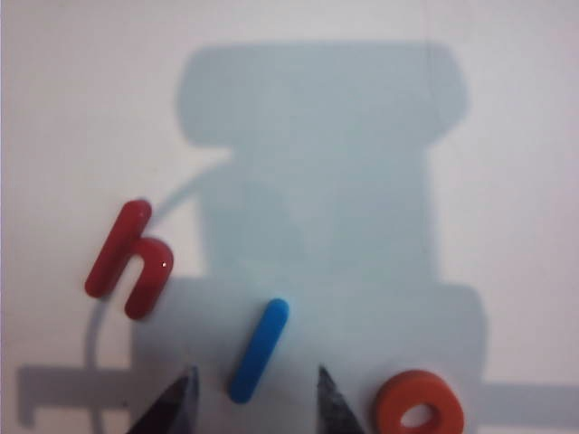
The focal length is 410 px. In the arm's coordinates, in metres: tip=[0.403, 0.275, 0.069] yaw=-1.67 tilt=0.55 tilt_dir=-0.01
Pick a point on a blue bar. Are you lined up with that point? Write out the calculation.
Blue bar: at (259, 348)
Where the gripper would land: (270, 340)
Offset right in the image ≈ -0.003 m
Offset up in the image ≈ -0.002 m
Image right, in the arm's axes = (cos(yaw), sin(yaw)) = (cos(-1.67), sin(-1.67)) = (-0.099, -0.995)
Image up, in the arm's axes = (-sin(yaw), cos(yaw)) = (0.995, -0.099)
Move = offset right × image right + offset up × image up = -0.003 × (-0.099, -0.995) + (-0.002) × (0.995, -0.099) = (-0.002, 0.003) m
Goal = tip + move = (0.403, 0.275) + (-0.002, 0.003) = (0.401, 0.278) m
Length of the move = √((-0.002)² + 0.003²) = 0.004 m
Lined up (within 0.02 m)? 0.004 < 0.02, so yes
